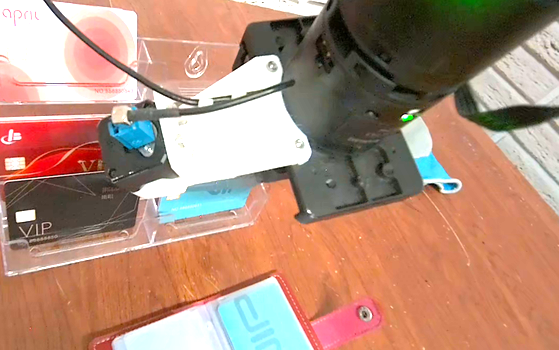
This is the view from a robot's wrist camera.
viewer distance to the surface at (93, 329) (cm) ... 20.1
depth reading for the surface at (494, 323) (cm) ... 41.0
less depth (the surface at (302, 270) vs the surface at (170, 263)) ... surface at (170, 263)
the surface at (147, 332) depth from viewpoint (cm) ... 20.9
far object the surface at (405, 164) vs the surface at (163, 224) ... surface at (163, 224)
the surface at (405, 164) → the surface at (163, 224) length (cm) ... 17.2
